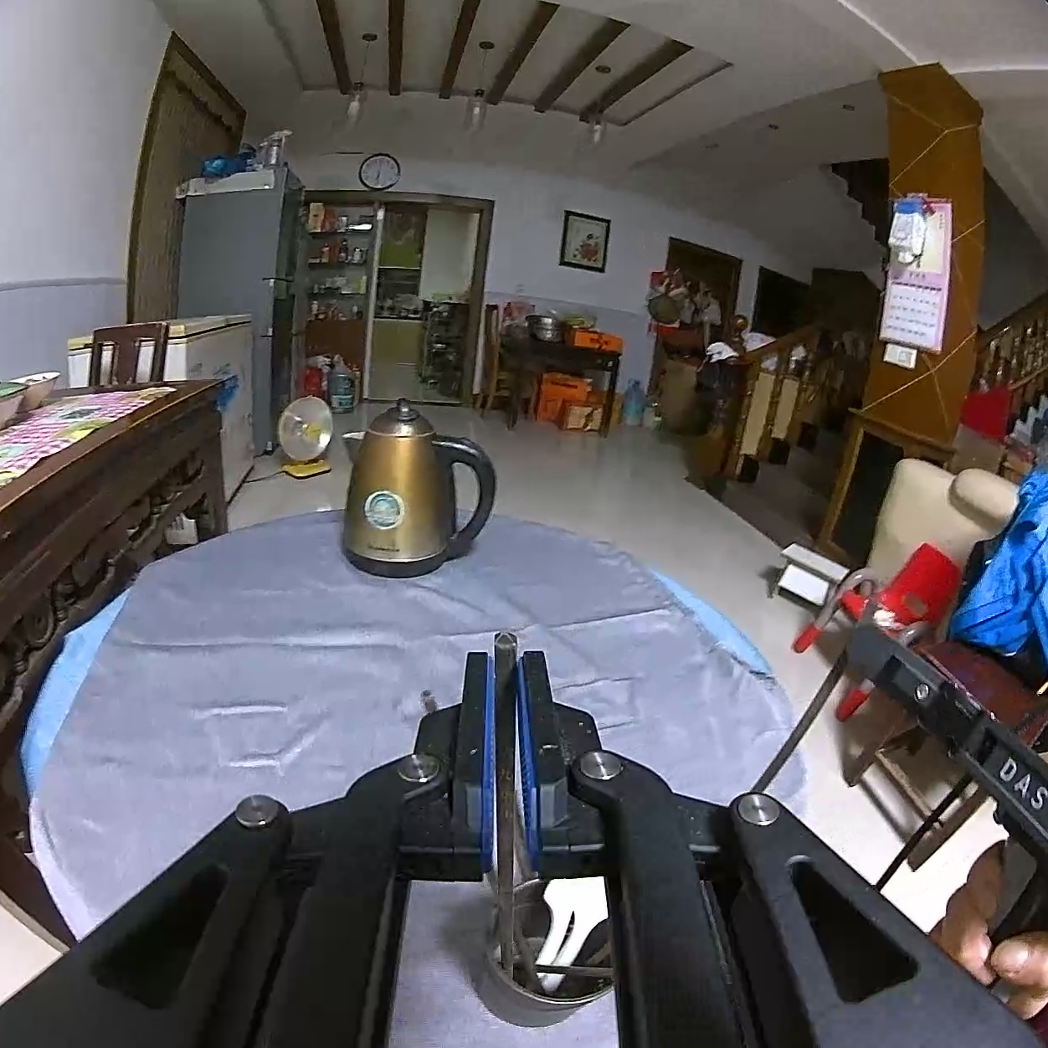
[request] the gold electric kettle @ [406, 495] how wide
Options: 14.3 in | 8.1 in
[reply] 8.1 in
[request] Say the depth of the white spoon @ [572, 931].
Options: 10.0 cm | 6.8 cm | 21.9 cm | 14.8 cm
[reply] 21.9 cm
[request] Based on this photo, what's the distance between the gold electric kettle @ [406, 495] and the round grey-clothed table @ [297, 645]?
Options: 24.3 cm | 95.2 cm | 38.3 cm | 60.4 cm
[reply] 24.3 cm
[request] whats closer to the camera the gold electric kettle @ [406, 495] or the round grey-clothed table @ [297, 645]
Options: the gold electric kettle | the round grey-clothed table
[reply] the round grey-clothed table
